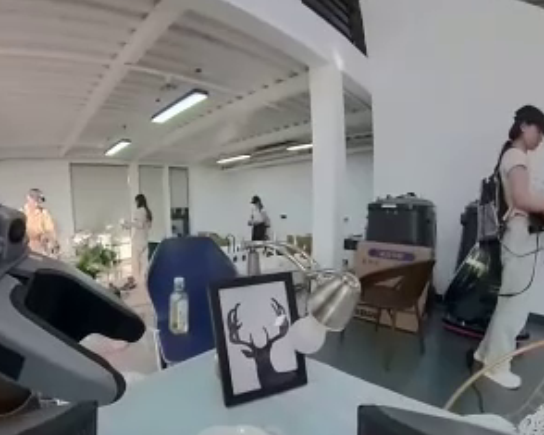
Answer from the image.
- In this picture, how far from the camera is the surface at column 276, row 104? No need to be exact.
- approximately 4.0 m
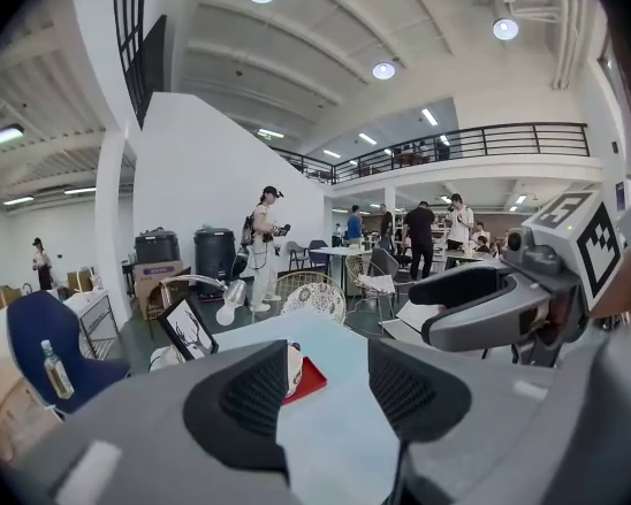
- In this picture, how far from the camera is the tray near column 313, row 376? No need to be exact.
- approximately 0.4 m
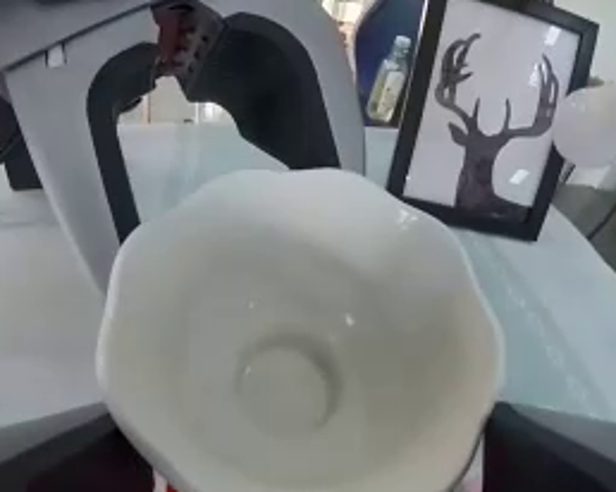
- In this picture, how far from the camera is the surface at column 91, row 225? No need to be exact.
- approximately 0.1 m
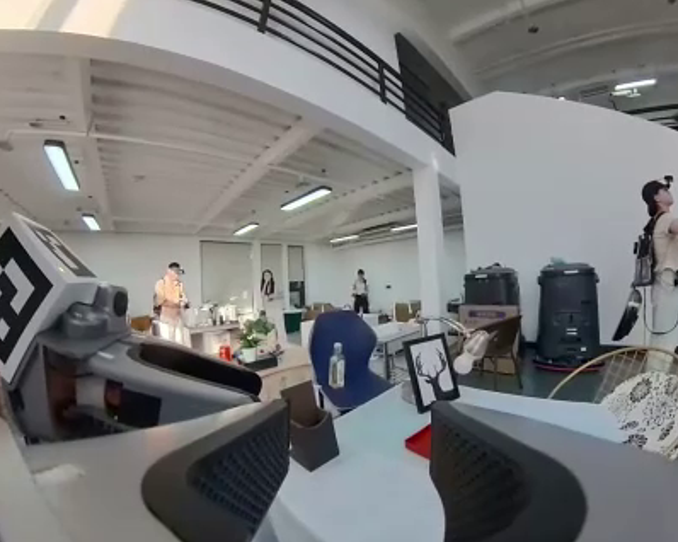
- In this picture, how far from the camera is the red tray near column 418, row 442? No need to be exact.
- approximately 0.5 m
